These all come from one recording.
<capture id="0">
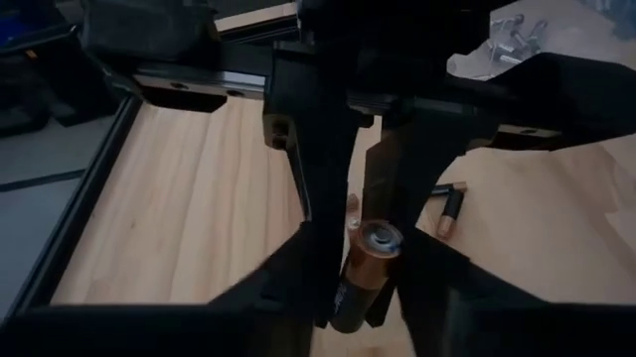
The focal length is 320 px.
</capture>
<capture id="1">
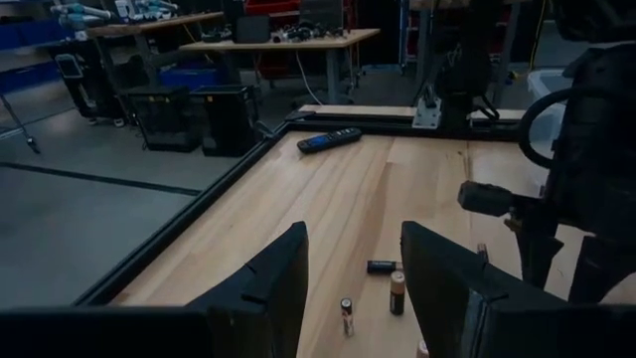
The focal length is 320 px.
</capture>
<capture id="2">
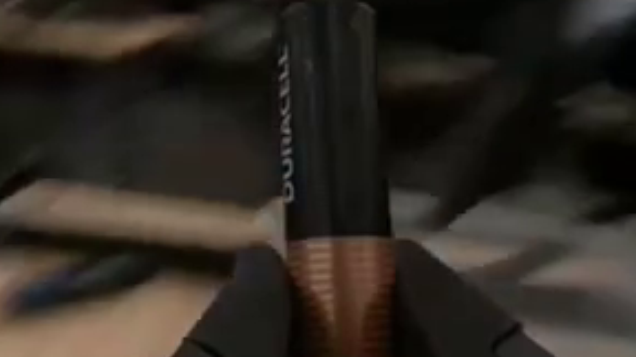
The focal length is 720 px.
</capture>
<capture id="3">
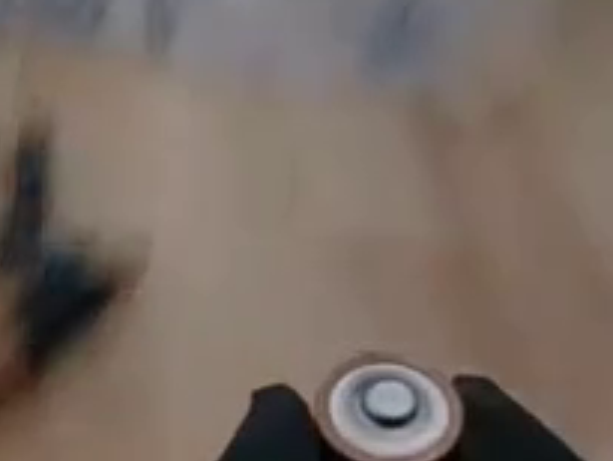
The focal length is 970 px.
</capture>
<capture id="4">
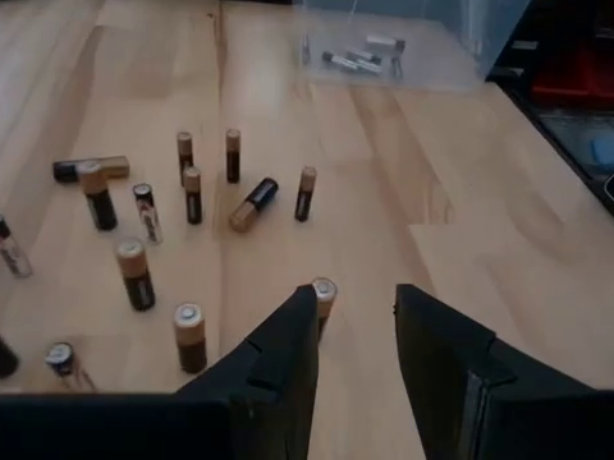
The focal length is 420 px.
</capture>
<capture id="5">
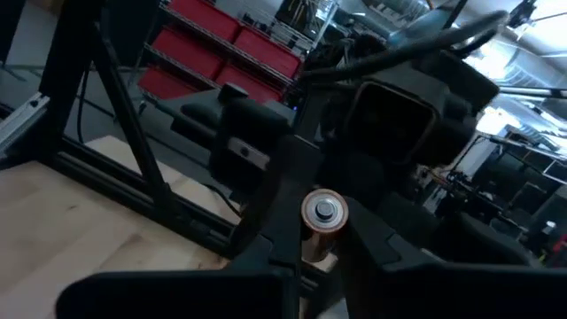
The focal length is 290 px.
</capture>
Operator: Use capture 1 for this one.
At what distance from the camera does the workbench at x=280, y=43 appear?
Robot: 258.3 cm.
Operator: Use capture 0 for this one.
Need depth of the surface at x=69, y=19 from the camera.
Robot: 277.7 cm.
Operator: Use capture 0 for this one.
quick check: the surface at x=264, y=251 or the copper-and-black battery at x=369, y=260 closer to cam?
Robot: The copper-and-black battery at x=369, y=260.
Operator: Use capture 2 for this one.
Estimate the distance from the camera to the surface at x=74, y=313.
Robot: 64.1 cm.
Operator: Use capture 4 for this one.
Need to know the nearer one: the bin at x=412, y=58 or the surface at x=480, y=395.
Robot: The surface at x=480, y=395.
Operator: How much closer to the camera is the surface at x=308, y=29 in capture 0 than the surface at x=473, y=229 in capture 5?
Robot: 3.9 cm.
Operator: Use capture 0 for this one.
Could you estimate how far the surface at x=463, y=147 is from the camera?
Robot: 10.8 cm.
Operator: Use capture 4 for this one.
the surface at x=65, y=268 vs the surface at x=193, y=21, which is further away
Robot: The surface at x=193, y=21.
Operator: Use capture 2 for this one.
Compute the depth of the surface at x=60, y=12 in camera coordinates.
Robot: 274.5 cm.
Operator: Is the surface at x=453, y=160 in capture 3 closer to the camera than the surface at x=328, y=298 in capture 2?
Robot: No.
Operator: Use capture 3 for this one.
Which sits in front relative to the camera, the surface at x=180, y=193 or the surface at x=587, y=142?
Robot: The surface at x=180, y=193.
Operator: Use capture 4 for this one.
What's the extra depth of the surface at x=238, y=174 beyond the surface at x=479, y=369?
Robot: 25.6 cm.
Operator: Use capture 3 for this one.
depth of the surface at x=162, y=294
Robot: 24.2 cm.
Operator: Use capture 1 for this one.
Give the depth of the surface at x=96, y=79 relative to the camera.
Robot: 334.3 cm.
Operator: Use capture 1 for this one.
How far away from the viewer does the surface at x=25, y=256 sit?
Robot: 177.9 cm.
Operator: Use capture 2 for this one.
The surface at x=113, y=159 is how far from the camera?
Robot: 338.3 cm.
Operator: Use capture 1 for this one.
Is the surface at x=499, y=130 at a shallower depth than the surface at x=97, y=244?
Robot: Yes.
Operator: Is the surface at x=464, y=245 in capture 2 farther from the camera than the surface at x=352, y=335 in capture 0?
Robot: Yes.
